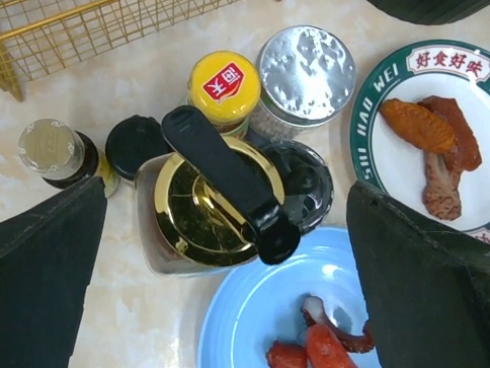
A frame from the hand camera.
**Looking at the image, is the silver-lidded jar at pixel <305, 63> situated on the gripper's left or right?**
right

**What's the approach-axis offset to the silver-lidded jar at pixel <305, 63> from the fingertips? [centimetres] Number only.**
10.9

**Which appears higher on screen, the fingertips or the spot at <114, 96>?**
the spot at <114, 96>

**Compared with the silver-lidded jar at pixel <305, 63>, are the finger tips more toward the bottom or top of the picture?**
bottom

